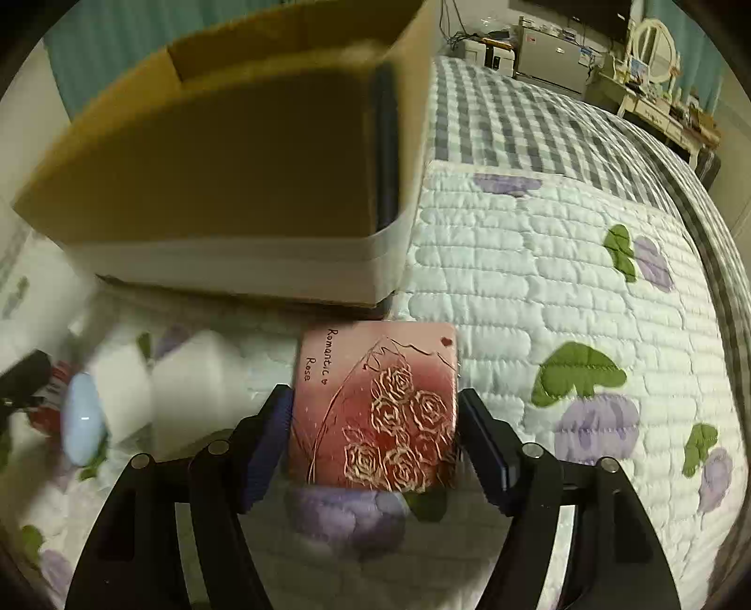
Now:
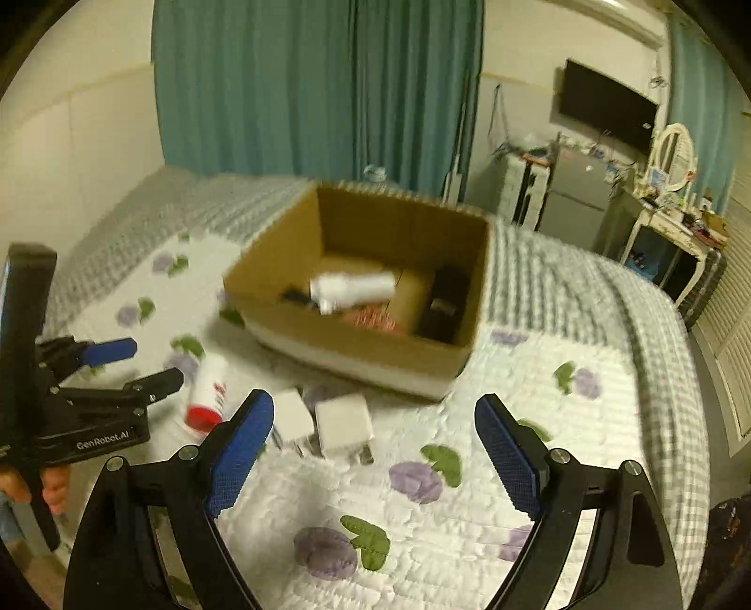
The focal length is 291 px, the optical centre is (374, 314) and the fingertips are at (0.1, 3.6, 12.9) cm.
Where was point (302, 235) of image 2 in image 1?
[145, 93]
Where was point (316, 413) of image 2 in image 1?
[153, 378]
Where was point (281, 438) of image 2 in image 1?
[111, 433]
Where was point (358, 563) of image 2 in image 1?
out of view
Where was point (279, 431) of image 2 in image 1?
[108, 423]
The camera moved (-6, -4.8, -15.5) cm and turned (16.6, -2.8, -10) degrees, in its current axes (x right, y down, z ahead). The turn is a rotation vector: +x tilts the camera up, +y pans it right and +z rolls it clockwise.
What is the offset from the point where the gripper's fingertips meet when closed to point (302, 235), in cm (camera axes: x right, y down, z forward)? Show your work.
In image 1: (145, 93)
Lens distortion: too large to triangulate
Estimated depth ~ 34.2 cm
Right of the camera ~ -9.0 cm
Down from the camera ~ -9.8 cm
Offset = (right, down, depth) - fingertips = (-9.0, -9.8, 34.2) - (0.1, 3.6, 12.9) = (-9.1, -13.4, 21.3) cm
Is that point where the fingertips would close? no
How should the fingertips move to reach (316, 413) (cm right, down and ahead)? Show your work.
In image 1: (153, 378)
Lens distortion: too large to triangulate
Estimated depth ~ 25.9 cm
Right of the camera ~ -5.5 cm
Down from the camera ~ 9.3 cm
Offset = (right, down, depth) - fingertips = (-5.5, 9.3, 25.9) - (0.1, 3.6, 12.9) = (-5.6, 5.7, 13.0) cm
Is that point where the fingertips would close? no
